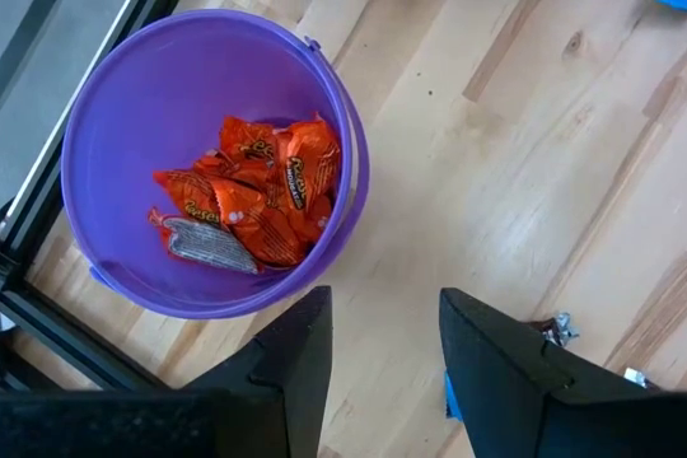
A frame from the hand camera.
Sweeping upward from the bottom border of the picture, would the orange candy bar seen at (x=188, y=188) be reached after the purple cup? No
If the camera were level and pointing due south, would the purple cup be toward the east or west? East
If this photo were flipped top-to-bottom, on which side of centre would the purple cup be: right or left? Left
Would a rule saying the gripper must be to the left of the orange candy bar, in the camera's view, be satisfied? No
